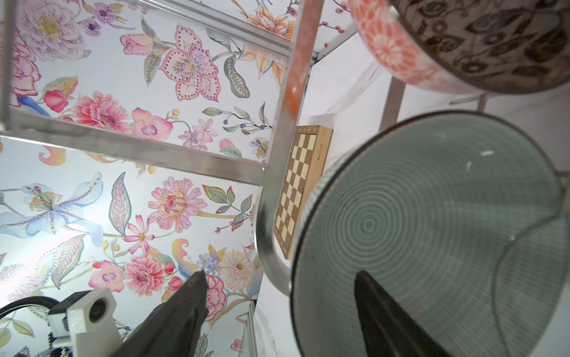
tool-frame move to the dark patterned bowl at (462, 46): 94 mm right, 96 mm up and 57 mm forward
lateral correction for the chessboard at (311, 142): Right
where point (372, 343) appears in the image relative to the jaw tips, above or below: Below
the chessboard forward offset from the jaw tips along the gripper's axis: 283 mm
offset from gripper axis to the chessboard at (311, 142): 57 mm right and 29 mm down
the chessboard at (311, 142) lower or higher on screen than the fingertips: Higher
